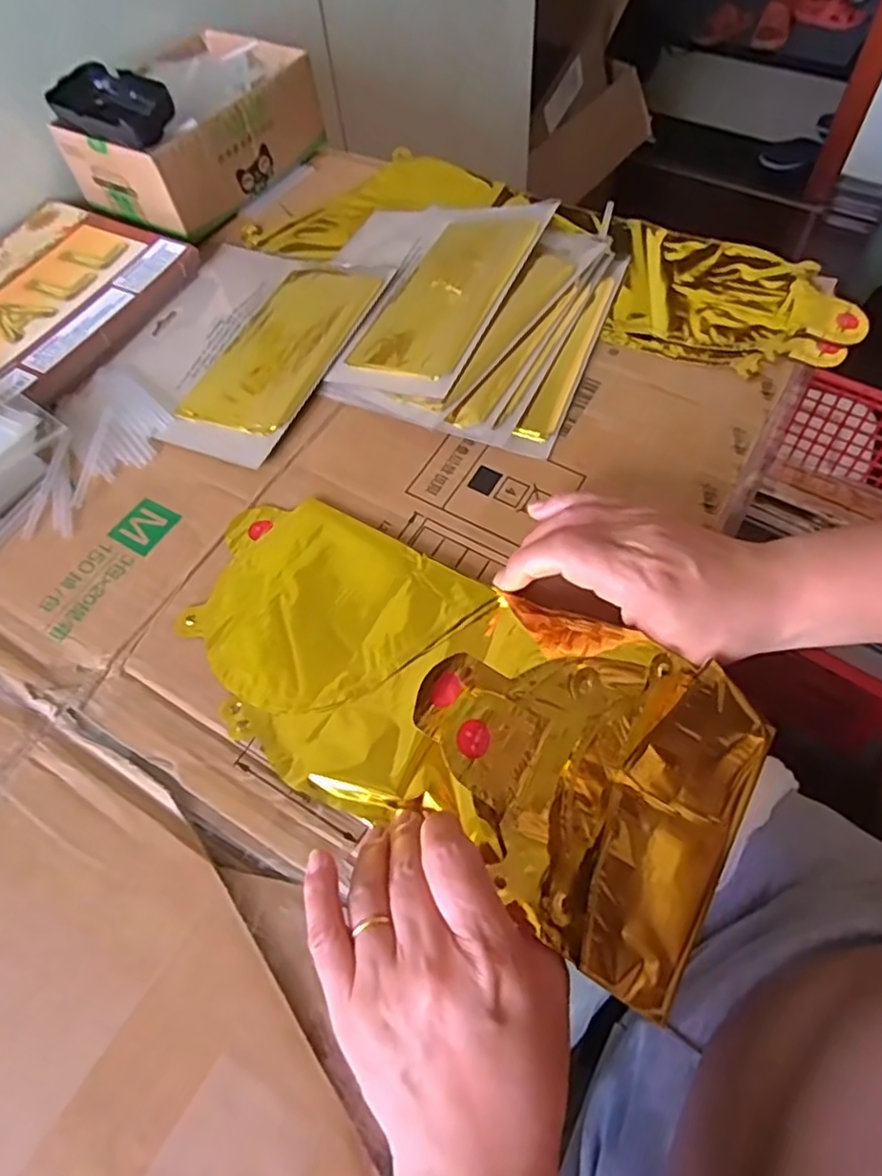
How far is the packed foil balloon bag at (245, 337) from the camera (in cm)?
46.2
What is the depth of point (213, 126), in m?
0.512
